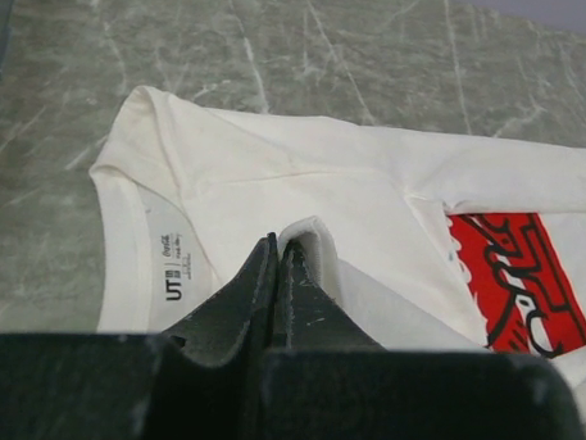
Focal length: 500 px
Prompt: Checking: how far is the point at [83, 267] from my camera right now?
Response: 32.6 cm.

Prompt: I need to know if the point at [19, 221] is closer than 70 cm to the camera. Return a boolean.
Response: True

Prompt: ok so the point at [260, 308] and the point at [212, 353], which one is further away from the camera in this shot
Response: The point at [260, 308].

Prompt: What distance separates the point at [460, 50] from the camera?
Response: 63.0 cm.

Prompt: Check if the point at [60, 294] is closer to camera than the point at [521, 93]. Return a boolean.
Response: True

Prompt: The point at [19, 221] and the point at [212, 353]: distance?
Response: 30.2 cm.

